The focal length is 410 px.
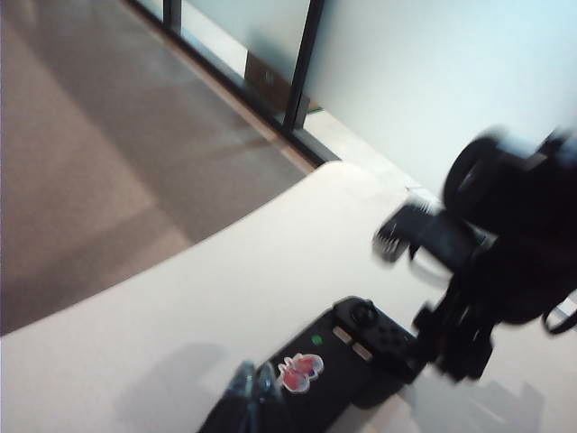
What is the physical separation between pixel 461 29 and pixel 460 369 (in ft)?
3.388

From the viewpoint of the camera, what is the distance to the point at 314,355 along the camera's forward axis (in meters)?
0.395

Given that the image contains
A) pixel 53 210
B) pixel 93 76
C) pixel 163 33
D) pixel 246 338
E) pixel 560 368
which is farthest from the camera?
pixel 163 33

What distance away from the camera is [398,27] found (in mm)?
1256

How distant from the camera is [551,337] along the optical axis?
0.509 metres

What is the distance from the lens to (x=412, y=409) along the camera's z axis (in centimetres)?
40.8

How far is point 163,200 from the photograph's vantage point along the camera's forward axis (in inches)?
59.26

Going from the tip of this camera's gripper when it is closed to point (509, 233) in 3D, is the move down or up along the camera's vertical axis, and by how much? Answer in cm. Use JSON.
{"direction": "up", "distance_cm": 2.6}

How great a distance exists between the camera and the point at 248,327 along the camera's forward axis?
0.433 m

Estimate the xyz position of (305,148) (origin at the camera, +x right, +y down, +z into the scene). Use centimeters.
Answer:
(4.1, -31.3, 184.2)

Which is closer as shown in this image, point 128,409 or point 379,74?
point 128,409

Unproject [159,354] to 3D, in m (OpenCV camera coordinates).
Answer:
(-0.131, 0.131, 0.394)

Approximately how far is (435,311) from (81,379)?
1.063 feet

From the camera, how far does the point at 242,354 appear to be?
411 mm

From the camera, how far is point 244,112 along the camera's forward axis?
2.017 meters

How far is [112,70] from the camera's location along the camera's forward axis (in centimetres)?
200.4

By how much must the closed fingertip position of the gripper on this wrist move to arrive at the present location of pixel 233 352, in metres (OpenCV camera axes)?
(-0.054, 0.097, 0.316)

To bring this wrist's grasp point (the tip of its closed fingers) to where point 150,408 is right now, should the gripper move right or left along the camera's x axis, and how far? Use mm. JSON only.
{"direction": "left", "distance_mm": 119}

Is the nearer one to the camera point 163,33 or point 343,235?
point 343,235

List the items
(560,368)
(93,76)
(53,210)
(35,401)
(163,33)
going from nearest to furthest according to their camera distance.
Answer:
(35,401)
(560,368)
(53,210)
(93,76)
(163,33)

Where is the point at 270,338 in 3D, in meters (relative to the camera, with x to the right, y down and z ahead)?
(-0.027, 0.127, 0.430)

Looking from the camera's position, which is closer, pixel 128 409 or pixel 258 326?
pixel 128 409

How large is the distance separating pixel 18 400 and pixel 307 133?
168.0 centimetres

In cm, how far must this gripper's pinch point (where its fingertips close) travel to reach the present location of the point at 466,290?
30.6

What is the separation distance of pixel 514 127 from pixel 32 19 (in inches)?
94.19

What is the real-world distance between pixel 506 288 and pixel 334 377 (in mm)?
170

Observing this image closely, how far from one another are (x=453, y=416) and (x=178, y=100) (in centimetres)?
186.5
